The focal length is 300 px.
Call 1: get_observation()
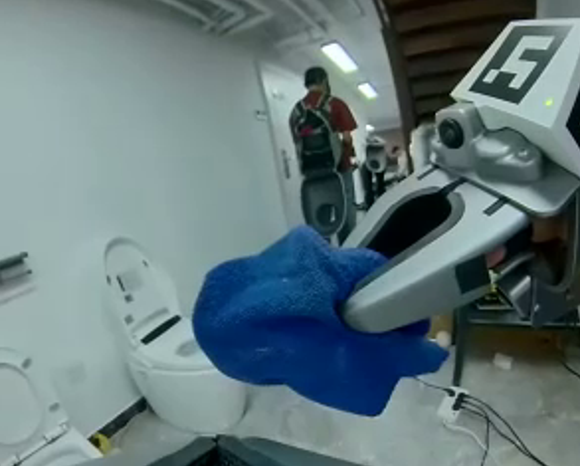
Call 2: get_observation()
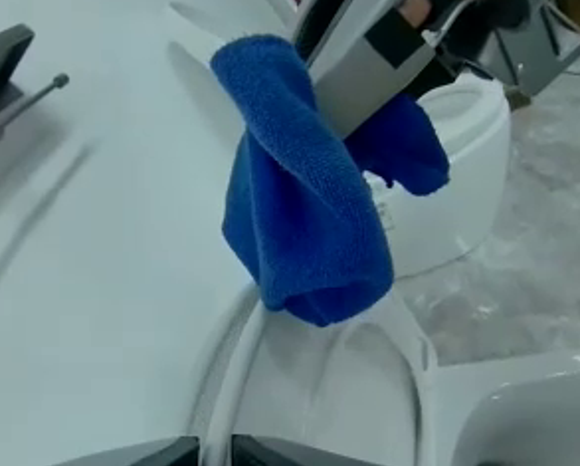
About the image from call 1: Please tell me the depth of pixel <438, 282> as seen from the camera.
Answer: 0.139 m
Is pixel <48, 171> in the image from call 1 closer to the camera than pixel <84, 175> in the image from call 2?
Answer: no
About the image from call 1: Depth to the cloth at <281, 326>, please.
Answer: 0.151 m
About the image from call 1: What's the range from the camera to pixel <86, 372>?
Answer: 1.175 m
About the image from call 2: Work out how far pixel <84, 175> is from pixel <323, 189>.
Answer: 0.413 m
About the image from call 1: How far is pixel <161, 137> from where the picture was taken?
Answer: 1.875 m
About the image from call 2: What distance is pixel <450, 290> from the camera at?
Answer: 0.991 m
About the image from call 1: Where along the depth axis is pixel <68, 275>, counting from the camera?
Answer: 1.185 m
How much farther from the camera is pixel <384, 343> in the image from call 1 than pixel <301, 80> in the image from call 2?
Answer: 0.056 m
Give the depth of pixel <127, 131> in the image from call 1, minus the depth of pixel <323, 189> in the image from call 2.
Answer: 1.527 m
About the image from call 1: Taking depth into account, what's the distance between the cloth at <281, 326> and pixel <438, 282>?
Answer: 0.079 m
